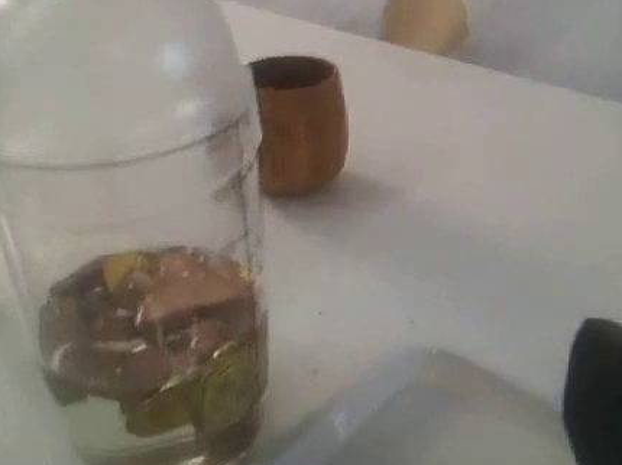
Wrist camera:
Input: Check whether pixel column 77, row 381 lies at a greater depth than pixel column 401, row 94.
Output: No
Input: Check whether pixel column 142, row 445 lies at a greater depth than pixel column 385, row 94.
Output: No
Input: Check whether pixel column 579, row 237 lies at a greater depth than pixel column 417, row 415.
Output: Yes
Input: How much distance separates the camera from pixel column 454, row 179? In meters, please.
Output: 0.488 m
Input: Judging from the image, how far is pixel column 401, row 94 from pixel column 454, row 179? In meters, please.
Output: 0.172 m
